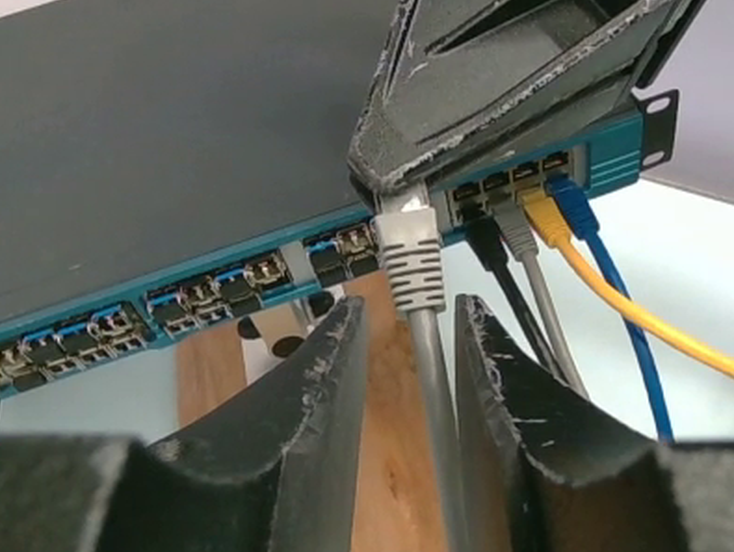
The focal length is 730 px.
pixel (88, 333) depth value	30.7cm
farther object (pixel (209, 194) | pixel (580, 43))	Pixel (209, 194)
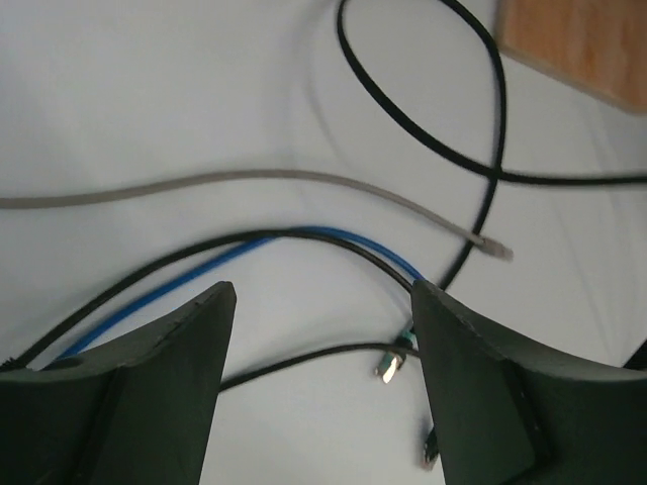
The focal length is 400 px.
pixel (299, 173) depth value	27.7cm
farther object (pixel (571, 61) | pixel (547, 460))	Pixel (571, 61)
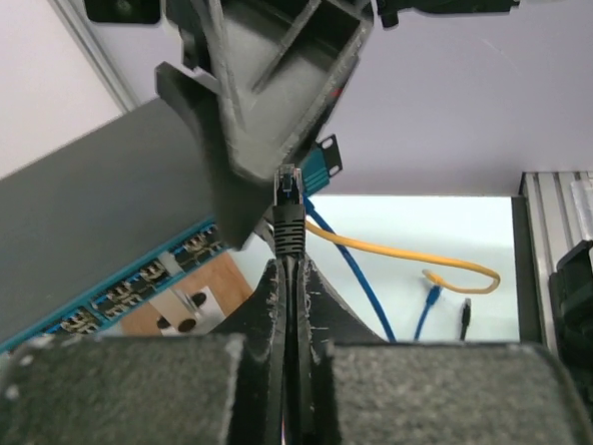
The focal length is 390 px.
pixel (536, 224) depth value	58.9cm
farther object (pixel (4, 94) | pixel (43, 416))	Pixel (4, 94)
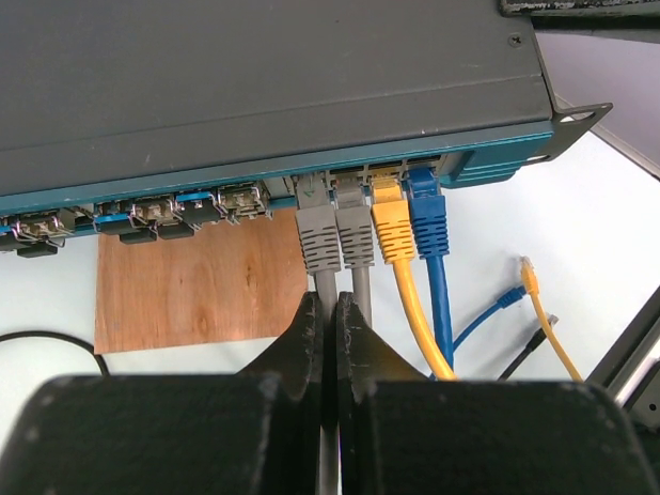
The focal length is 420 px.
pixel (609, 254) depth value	42.6cm
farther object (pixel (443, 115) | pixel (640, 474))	Pixel (443, 115)
